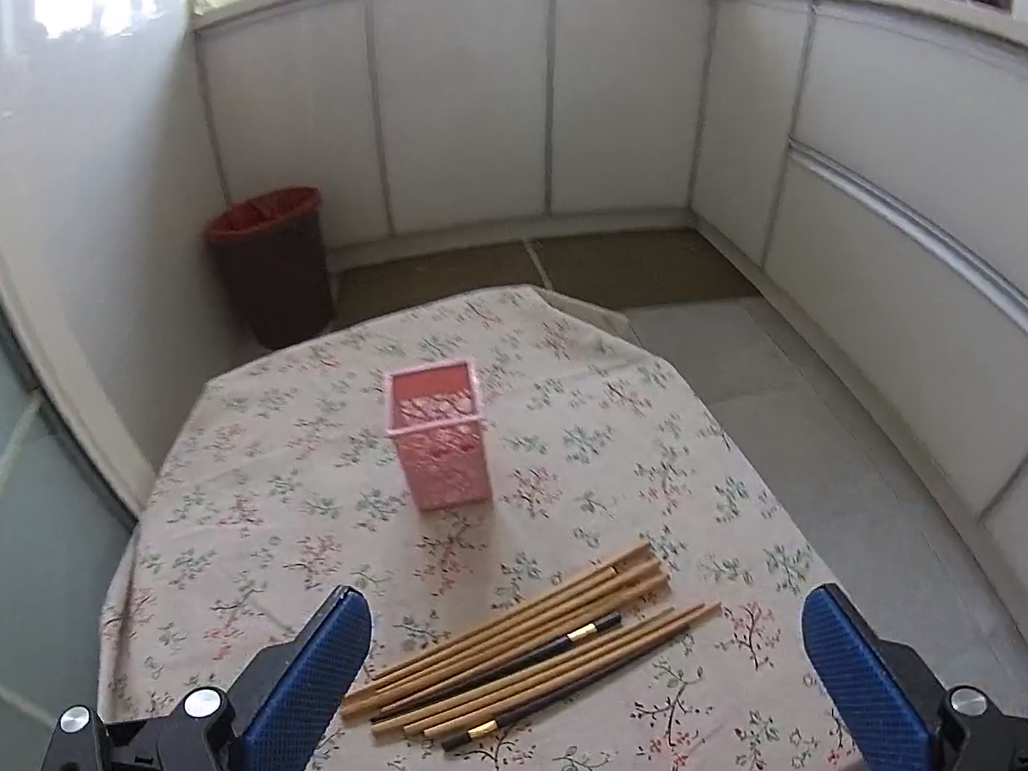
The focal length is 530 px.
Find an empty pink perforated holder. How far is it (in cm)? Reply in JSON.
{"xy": [440, 445], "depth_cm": 36.2}
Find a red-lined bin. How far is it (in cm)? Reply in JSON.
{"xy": [272, 260], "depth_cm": 84.5}
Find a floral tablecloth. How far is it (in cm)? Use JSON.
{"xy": [315, 501], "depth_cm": 43.6}
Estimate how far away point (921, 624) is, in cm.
64.4
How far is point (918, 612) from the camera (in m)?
0.658
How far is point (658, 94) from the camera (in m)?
1.093
